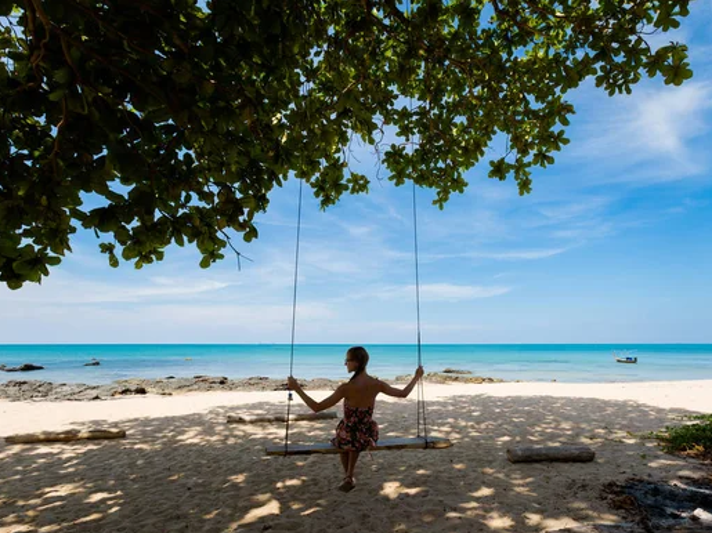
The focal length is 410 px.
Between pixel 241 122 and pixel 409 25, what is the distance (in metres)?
2.70

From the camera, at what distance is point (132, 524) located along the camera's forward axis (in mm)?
4492

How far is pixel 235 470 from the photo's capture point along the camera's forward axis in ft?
20.3

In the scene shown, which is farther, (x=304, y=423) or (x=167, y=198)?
(x=304, y=423)

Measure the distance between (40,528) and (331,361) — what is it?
183 feet

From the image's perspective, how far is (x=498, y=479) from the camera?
17.6 feet

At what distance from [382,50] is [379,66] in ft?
1.46

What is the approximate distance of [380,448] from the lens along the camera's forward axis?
207 inches

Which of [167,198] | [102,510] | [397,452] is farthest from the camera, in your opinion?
[397,452]

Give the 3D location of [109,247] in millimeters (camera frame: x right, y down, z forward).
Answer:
(-3104, -237, 5303)

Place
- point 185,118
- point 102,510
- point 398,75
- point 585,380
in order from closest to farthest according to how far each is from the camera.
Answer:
point 185,118 < point 102,510 < point 398,75 < point 585,380

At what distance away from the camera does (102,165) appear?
3.28 meters

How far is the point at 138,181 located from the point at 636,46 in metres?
5.33

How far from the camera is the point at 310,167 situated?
6.53 meters

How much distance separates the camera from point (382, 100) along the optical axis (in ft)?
23.0

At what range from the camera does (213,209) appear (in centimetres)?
451

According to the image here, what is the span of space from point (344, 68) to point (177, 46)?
346cm

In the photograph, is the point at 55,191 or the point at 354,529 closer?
the point at 55,191

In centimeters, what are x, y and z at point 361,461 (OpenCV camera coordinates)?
(9, 300, 637)

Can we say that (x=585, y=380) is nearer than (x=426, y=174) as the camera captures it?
No

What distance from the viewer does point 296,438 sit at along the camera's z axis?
8.25 m

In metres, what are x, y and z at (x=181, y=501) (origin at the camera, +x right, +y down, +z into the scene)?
(-2.09, 2.83, 5.04)

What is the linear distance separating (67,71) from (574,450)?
7.31 m
